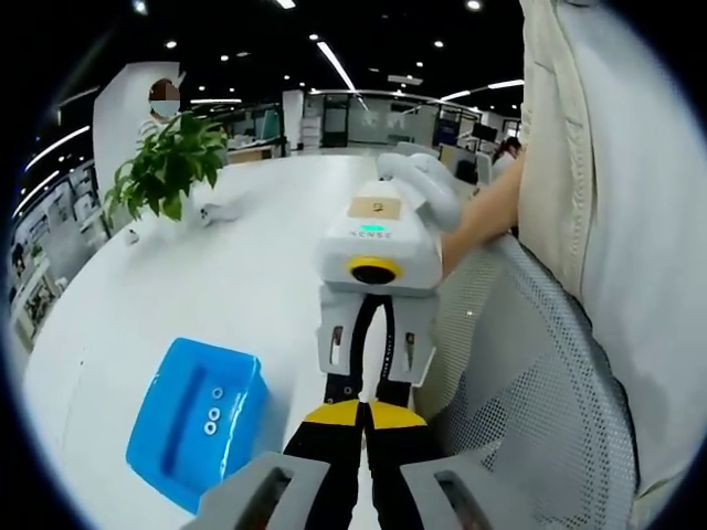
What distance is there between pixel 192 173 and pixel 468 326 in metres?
0.659

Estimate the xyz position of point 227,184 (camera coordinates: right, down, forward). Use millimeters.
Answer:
(-649, -476, 862)

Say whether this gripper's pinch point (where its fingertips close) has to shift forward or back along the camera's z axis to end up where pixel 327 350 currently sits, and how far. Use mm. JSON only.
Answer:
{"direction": "forward", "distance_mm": 41}

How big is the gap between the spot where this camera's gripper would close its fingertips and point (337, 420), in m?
0.034

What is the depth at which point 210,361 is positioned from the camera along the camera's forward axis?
8.31 inches

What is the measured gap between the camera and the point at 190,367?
0.677ft

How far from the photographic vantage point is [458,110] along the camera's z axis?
4.130 metres

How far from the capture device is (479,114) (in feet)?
13.464

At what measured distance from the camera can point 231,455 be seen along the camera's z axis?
129 mm

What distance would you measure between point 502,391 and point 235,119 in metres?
5.672

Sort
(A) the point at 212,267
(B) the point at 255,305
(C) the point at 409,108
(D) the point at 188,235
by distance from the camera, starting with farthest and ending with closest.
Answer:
1. (C) the point at 409,108
2. (D) the point at 188,235
3. (A) the point at 212,267
4. (B) the point at 255,305

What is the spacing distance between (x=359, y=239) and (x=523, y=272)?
19.1 centimetres

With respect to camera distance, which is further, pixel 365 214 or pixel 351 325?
pixel 351 325

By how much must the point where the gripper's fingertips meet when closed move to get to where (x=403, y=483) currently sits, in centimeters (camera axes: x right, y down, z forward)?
(0.6, -0.6, -7.0)

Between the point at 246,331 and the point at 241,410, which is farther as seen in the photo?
the point at 246,331

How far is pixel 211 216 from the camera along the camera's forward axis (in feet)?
1.705

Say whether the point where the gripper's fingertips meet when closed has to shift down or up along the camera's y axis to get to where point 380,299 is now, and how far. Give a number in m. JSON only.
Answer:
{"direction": "up", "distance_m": 0.050}

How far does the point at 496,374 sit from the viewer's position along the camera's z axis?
0.681ft

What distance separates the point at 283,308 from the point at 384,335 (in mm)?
149

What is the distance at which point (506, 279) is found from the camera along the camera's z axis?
0.728 feet

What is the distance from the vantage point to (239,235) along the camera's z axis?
0.482 meters

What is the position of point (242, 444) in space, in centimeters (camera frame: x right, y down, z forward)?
(-11.1, 14.0, 15.1)

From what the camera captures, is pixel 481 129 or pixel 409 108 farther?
pixel 409 108

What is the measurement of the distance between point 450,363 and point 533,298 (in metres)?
0.128

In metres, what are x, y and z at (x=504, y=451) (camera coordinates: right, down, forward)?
(0.130, 0.156, 0.152)

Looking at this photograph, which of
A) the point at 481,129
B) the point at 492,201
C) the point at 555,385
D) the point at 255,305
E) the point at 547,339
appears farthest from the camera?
the point at 481,129

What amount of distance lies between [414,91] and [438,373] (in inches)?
244.45
